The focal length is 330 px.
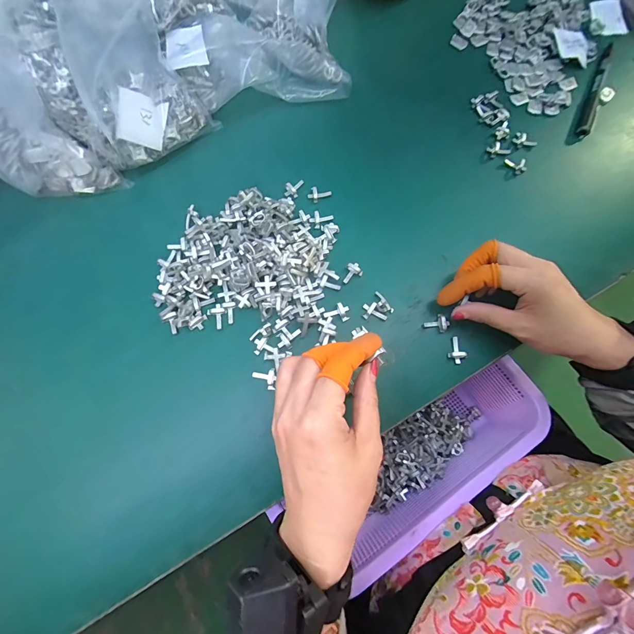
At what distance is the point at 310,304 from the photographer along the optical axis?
31.0 centimetres

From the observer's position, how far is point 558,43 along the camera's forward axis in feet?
1.31

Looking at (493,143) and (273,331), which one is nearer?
(273,331)

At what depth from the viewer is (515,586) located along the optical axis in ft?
0.63

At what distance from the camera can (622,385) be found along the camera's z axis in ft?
0.91

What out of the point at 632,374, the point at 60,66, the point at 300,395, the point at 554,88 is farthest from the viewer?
the point at 554,88

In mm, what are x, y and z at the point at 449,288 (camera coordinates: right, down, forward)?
(120, -25, 299)

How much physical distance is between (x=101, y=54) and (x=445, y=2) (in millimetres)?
417

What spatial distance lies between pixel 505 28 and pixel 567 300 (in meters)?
0.38

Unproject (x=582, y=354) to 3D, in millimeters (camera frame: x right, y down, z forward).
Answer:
(216, 31, 269)

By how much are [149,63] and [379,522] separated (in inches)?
20.93

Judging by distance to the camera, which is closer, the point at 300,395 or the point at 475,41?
the point at 300,395

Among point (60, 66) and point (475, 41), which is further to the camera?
point (475, 41)

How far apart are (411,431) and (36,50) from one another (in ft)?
1.77

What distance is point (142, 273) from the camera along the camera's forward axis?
0.32m

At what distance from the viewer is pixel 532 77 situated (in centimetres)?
39.2

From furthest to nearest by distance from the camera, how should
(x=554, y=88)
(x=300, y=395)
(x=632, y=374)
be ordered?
(x=554, y=88)
(x=632, y=374)
(x=300, y=395)

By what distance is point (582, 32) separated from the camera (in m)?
0.41

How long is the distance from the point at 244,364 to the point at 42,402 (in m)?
0.18

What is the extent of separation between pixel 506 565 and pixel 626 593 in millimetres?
57

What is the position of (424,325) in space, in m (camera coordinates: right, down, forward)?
(0.103, 0.008, 0.315)

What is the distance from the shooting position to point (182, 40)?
35.1 centimetres

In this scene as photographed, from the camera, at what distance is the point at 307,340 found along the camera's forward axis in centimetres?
31.0
